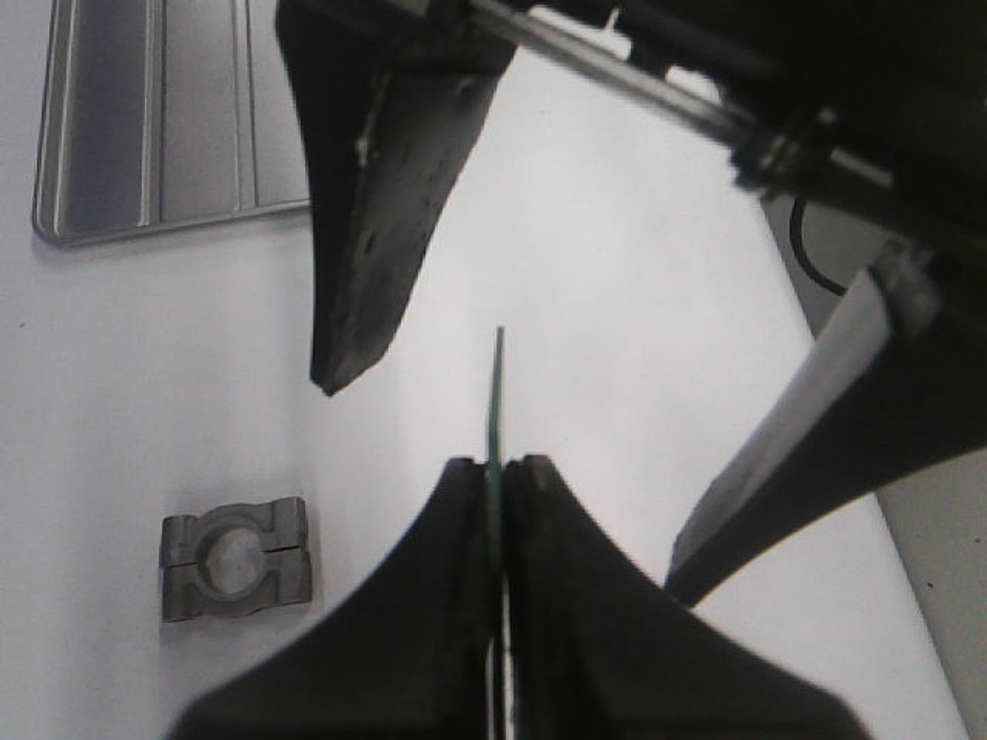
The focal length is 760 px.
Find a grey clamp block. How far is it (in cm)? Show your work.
Pixel: (262, 535)
Endpoints: (160, 567), (308, 552)
Size in pixels = √((308 - 160)² + (567 - 552)²) = 149 px
Actual size ≈ 5.4 cm
Distance from the camera = focal length · actual size / size in pixels = 760 · 5.4 / 149 = 27.5 cm
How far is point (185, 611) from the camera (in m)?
0.275
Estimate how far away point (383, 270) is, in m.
0.144
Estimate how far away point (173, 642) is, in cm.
28.0
